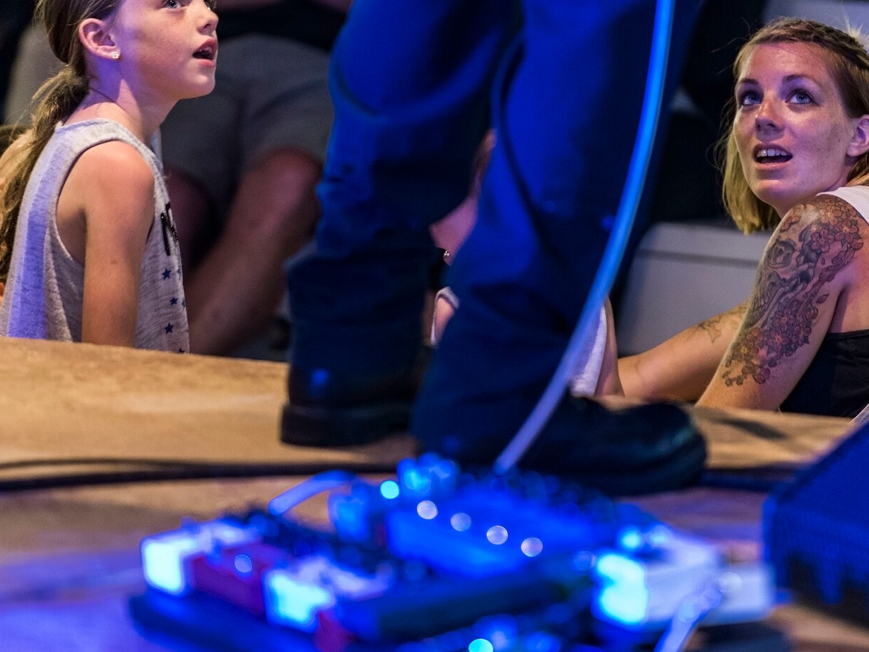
depth from camera for the young girl with ponytail
A rough figure will do. Answer: 11 ft
If you stretched a string from the dark shoe at (603,447) straight to the woman with blonde hair at (817,247), how long would it be? A rough figure will do. Answer: 3 ft
Find the distance between the dark shoe at (603,447) and the camera. A rough figure will do. Answer: 8 ft
Which is closer to where the photo was taken from, the woman with blonde hair or point (330,418)? Answer: point (330,418)
